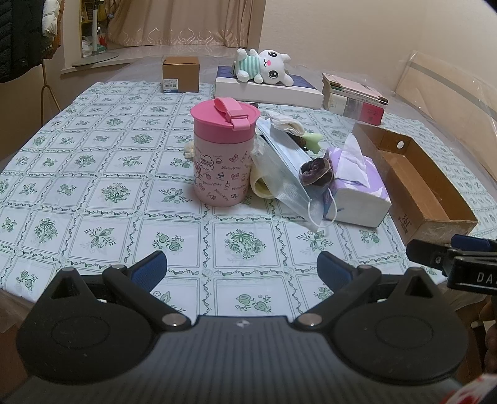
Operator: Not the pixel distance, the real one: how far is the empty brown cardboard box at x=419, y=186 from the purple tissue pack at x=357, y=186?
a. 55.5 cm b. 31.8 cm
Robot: b
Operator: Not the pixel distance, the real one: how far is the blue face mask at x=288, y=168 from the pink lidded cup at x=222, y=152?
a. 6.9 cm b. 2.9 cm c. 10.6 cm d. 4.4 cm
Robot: c
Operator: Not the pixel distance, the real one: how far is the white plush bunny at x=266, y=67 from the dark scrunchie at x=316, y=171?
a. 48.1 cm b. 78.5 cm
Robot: a
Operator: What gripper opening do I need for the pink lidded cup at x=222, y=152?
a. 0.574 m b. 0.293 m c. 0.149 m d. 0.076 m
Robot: d
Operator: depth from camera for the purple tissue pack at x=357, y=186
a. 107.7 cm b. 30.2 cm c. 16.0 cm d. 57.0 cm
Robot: b
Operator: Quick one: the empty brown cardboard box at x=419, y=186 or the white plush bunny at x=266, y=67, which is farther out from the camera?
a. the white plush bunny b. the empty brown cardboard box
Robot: a
